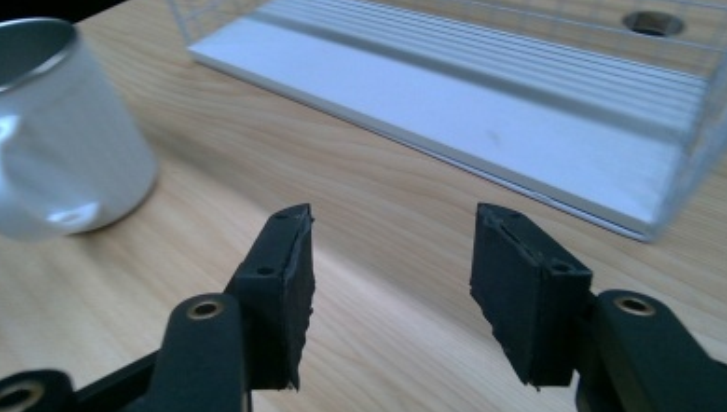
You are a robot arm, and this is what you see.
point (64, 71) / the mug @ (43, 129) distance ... 3.0 centimetres
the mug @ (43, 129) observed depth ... 19.6 centimetres
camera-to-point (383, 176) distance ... 26.8 centimetres
